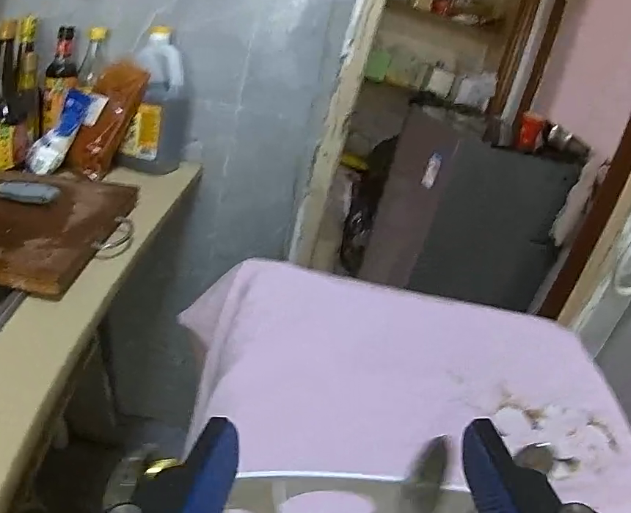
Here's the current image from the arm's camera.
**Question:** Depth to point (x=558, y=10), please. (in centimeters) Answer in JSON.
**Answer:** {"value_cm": 156.9}

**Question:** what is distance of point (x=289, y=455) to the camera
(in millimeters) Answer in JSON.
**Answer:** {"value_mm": 332}

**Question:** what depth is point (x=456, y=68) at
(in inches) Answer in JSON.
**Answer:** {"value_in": 79.4}

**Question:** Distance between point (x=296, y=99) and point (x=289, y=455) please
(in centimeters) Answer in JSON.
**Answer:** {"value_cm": 64.0}

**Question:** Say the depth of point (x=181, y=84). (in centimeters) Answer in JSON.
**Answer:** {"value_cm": 70.5}

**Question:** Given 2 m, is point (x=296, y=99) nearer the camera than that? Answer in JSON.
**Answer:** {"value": true}

